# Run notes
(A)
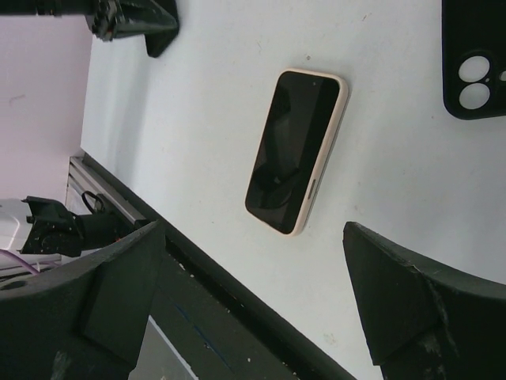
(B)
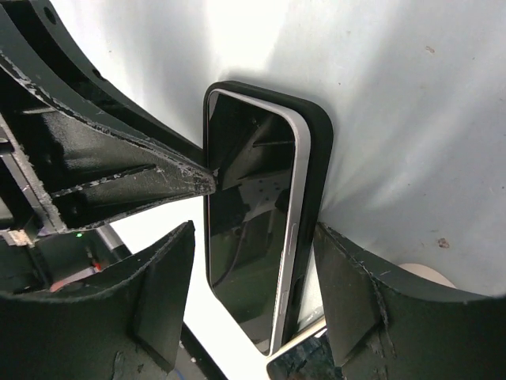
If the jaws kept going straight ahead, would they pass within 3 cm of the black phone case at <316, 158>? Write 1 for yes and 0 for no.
0
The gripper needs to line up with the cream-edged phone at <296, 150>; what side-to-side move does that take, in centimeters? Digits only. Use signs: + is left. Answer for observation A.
-3.8
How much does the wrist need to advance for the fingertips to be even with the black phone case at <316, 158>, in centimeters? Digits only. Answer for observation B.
1.0
